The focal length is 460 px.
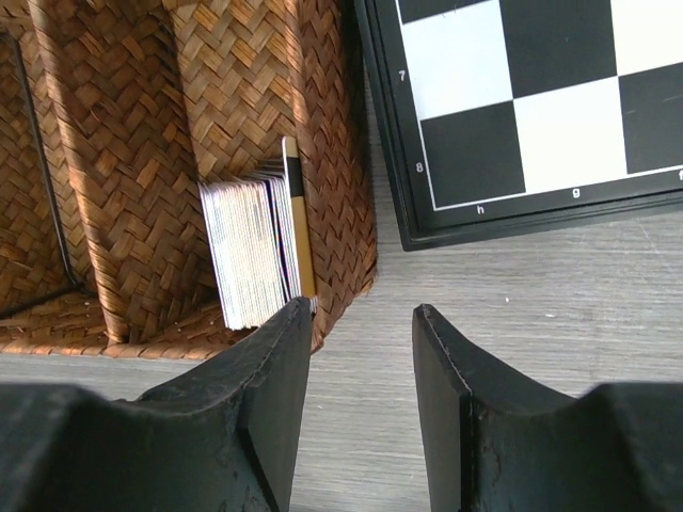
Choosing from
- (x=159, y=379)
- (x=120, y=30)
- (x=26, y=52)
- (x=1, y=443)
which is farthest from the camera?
(x=159, y=379)

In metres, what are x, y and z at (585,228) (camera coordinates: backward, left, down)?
(-0.204, -0.112, -0.013)

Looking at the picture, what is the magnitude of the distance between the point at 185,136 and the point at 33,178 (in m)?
0.10

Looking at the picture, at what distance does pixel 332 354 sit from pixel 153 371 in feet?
0.39

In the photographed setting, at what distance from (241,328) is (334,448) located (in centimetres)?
13.1

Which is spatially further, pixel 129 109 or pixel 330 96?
pixel 129 109

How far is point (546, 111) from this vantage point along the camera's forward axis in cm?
16.3

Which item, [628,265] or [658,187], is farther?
[628,265]

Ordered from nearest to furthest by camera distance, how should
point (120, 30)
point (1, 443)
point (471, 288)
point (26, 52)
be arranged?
1. point (1, 443)
2. point (120, 30)
3. point (471, 288)
4. point (26, 52)

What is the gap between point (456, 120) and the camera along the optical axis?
173mm

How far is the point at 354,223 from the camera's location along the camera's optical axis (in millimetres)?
197

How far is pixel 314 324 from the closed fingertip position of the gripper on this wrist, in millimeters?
19

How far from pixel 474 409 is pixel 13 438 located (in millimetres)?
51

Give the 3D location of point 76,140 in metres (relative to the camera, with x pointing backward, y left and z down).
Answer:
(-0.171, 0.095, -0.042)

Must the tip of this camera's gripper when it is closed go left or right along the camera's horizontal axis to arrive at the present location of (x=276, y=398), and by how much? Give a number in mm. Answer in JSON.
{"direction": "left", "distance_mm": 19}

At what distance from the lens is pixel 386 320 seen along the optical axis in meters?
0.24

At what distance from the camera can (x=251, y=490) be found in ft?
0.25

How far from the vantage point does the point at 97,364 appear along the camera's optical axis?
301 millimetres

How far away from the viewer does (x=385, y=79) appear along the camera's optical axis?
174mm

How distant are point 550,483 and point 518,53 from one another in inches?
6.17

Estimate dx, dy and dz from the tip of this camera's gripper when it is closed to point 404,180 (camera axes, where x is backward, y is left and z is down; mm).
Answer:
(-32, -19, -47)

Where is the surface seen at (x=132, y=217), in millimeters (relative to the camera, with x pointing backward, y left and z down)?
(-198, 87, -16)

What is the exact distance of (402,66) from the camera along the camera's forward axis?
17.2 cm

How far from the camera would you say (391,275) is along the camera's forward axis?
0.771ft

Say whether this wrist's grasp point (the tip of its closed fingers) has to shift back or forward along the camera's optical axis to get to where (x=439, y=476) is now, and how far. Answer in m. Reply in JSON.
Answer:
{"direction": "back", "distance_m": 0.061}

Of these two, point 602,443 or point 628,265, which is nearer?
point 602,443

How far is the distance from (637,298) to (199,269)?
21.5cm
